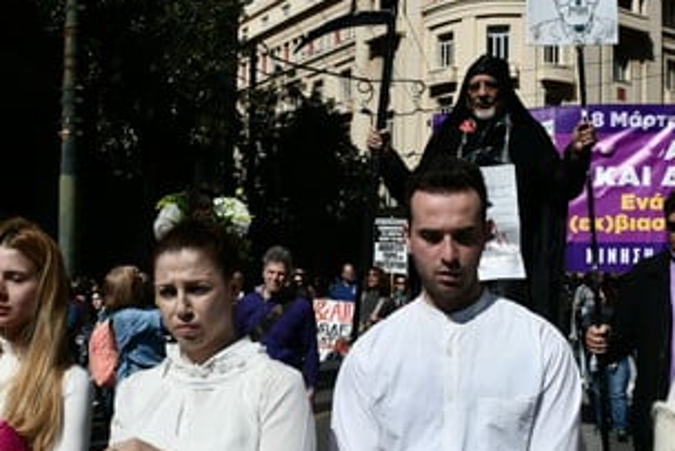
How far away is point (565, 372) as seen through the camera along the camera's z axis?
2441 mm

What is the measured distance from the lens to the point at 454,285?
245 cm

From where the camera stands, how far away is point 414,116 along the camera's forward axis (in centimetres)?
5356

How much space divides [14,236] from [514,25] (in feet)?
157

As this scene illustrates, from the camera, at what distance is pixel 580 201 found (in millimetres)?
8938

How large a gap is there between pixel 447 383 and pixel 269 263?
4700 millimetres

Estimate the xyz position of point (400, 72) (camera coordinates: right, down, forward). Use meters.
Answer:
(3.57, -8.56, 53.90)

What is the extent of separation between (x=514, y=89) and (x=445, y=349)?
233cm

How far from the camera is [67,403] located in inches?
103

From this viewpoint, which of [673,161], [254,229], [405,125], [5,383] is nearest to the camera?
[5,383]

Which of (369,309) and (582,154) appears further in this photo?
(369,309)

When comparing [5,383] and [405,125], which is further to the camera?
[405,125]

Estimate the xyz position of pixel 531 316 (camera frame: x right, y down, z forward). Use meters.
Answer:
(0.52, 0.24, 2.52)

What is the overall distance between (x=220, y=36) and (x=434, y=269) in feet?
41.0

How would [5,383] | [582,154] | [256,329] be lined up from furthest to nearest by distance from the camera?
[256,329] > [582,154] > [5,383]

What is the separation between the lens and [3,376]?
2657 millimetres

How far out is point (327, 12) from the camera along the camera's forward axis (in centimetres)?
5877

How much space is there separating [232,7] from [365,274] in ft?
33.5

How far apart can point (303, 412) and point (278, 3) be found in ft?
210

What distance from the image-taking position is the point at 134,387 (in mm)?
2530

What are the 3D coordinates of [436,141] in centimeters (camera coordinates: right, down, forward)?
(49, -41, 470)

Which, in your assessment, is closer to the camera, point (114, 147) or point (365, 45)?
point (114, 147)

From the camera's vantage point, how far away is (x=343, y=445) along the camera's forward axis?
8.20 ft
